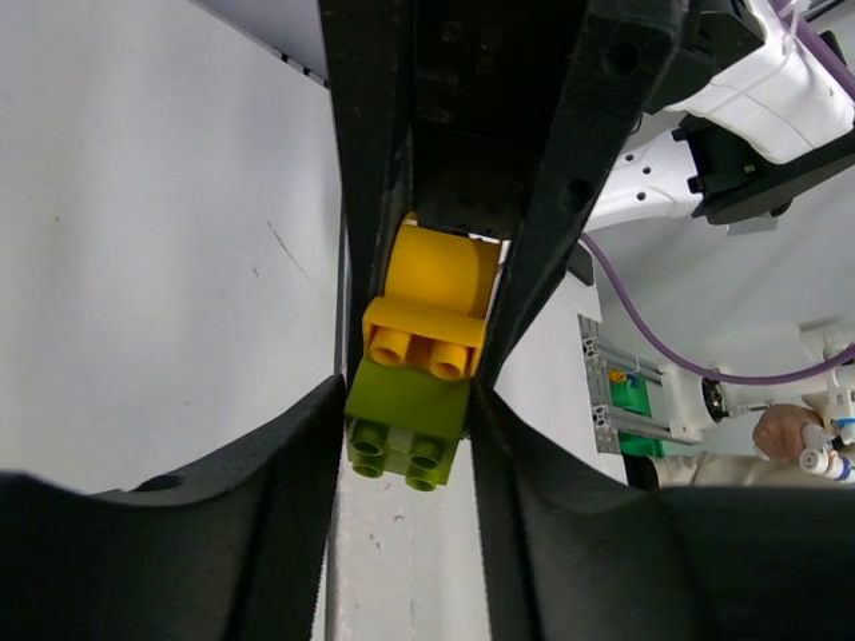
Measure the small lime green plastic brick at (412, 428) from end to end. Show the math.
Physical size ≈ 3.0 cm
Endpoints: (345, 412), (458, 439)
Apparent size = sqrt((458 - 345)^2 + (439 - 412)^2) = 116 px
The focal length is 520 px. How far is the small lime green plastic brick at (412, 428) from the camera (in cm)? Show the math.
Distance = focal length * physical size / apparent size = 520 * 3.0 / 116 = 13.4 cm
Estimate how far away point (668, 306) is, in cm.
163.8
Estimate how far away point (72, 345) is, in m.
0.358
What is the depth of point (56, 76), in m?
0.403
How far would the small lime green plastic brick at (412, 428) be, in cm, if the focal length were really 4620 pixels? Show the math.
Distance = focal length * physical size / apparent size = 4620 * 3.0 / 116 = 119.5 cm
